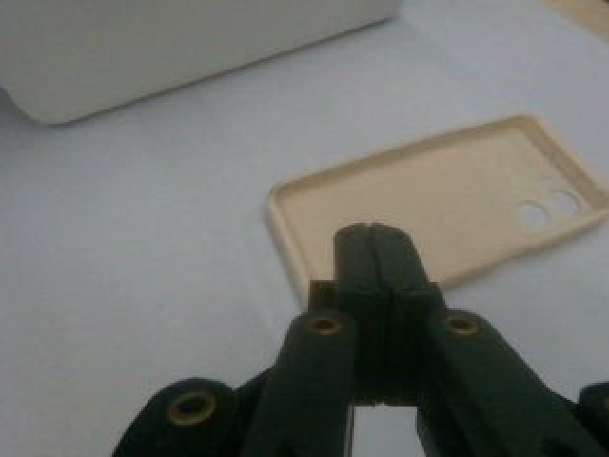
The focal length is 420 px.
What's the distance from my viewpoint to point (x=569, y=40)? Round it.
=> Approx. 30 cm
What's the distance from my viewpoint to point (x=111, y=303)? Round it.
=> Approx. 19 cm
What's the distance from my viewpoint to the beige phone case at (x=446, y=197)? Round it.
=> Approx. 22 cm
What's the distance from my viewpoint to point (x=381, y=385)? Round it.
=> Approx. 7 cm
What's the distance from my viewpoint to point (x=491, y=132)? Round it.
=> Approx. 24 cm
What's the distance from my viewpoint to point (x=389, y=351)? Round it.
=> Approx. 7 cm
